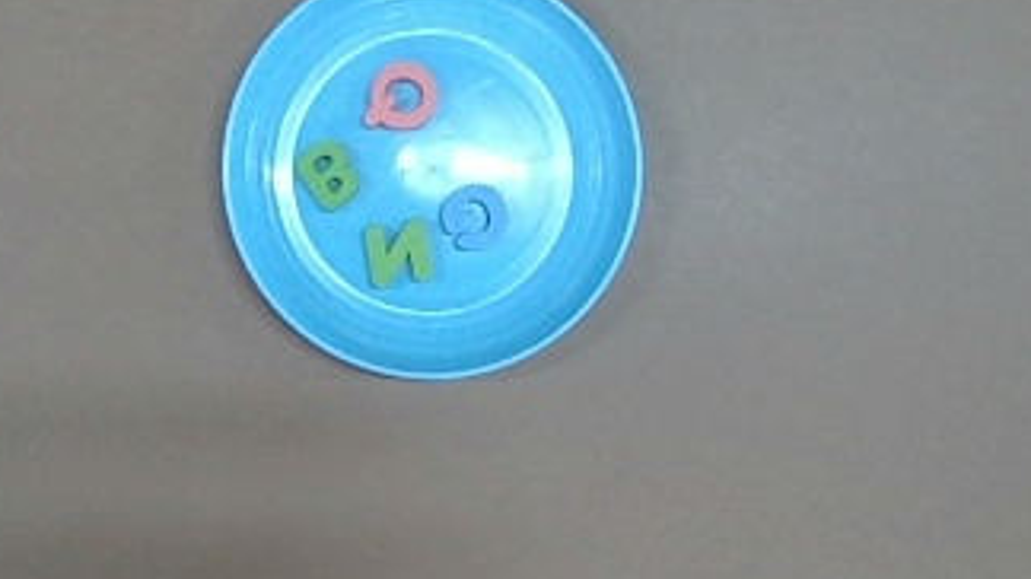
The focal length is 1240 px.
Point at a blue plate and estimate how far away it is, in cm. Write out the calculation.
Pixel: (434, 151)
Edges: (224, 168), (641, 168)
Span in the image = 641 - 224 = 417 px
Actual span ≈ 19.7 cm
Depth = focal length × actual span / span in the image = 1240 × 19.7 / 417 = 58.6 cm
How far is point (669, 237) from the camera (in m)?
0.605
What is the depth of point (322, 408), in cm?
61.0
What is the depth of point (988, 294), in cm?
60.5
